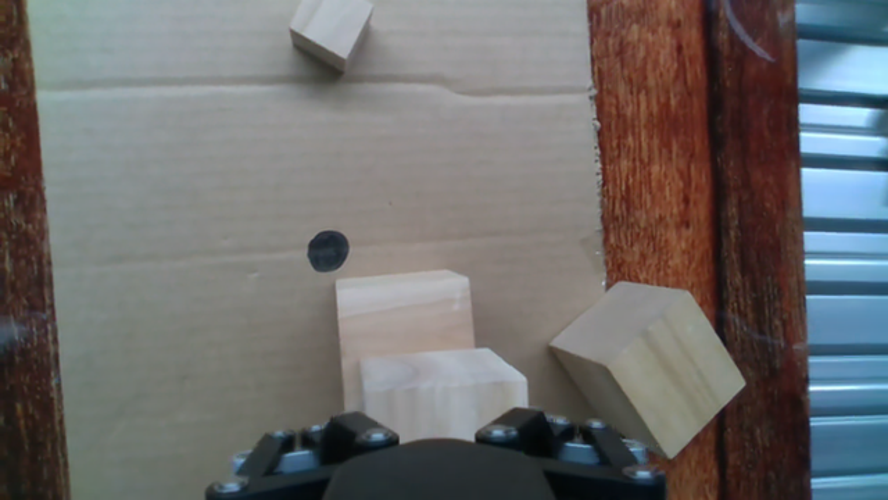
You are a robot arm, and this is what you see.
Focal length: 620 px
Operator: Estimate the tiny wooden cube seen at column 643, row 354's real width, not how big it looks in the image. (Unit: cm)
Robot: Roughly 8.0 cm.
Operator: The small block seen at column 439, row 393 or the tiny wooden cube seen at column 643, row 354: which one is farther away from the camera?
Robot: The tiny wooden cube.
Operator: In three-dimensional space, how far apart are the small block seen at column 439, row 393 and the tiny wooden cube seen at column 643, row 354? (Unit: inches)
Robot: Roughly 4.9 in.
